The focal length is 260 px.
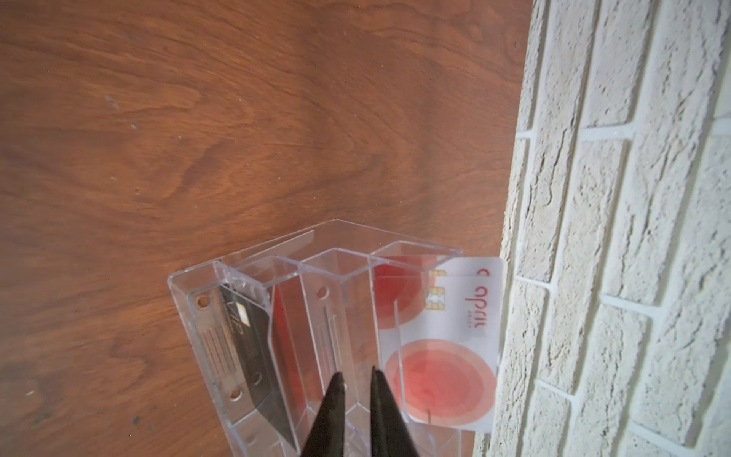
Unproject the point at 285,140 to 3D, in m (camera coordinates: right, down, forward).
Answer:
(-0.044, -0.055, 0.155)

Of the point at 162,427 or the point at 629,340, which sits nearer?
the point at 162,427

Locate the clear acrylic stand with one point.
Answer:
(316, 253)

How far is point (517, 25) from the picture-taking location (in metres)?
0.302

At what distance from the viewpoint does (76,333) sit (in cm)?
11.2

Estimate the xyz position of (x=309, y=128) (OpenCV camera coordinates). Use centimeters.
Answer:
(-3.2, -6.5, 16.3)

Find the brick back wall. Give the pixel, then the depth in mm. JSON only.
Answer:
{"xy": [613, 237], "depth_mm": 291}

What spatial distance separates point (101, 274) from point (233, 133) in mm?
86

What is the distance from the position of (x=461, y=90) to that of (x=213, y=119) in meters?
0.231

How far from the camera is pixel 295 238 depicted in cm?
16.5

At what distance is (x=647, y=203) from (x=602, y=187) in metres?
0.040

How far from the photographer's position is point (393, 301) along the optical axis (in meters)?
0.122

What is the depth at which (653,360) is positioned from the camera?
279 mm

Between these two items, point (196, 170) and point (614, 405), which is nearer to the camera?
point (196, 170)

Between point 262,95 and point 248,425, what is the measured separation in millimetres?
193

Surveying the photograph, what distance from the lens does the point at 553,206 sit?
330 millimetres

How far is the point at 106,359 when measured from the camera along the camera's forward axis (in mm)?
120

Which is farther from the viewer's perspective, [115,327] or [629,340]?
[629,340]

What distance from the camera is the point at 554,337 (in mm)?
347
